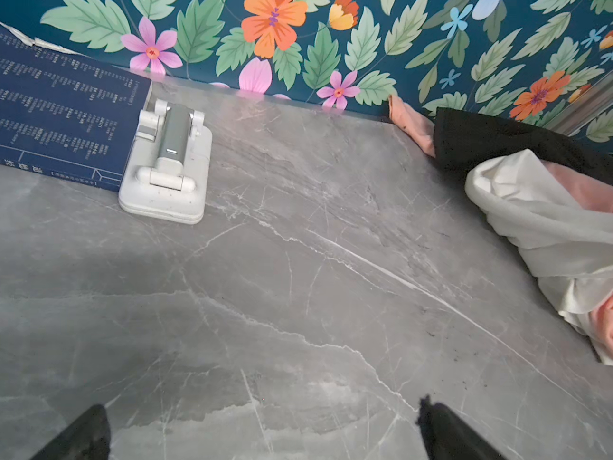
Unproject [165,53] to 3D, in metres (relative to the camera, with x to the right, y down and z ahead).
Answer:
(-0.159, -0.184, 0.348)

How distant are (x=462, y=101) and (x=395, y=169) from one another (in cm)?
22.4

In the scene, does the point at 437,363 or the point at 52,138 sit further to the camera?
the point at 437,363

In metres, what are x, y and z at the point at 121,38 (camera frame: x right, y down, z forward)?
(-0.195, -0.188, 0.321)

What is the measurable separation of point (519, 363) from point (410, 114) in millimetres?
327

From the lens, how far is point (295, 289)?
27.1 cm

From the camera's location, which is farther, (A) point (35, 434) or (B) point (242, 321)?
(B) point (242, 321)

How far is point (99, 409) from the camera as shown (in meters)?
0.082

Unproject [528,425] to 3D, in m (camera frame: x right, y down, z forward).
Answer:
(0.197, 0.164, 0.306)

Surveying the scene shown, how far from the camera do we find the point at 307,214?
0.321 m

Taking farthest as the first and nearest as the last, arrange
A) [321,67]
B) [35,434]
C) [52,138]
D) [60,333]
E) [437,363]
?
[321,67]
[437,363]
[52,138]
[60,333]
[35,434]

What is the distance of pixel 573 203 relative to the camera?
0.381 m

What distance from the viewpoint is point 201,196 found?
259 millimetres

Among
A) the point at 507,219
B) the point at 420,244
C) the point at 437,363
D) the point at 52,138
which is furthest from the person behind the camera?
the point at 507,219

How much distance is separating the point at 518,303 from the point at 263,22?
0.415 metres

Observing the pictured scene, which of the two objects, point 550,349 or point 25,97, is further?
point 550,349

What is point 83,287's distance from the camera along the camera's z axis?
19.7 centimetres

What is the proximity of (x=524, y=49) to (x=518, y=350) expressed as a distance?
1.330ft

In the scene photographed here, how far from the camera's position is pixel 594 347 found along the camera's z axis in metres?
0.404

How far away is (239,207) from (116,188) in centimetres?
10.2

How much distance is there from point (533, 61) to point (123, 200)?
1.993ft

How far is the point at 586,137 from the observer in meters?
0.654

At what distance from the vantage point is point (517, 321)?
1.227ft
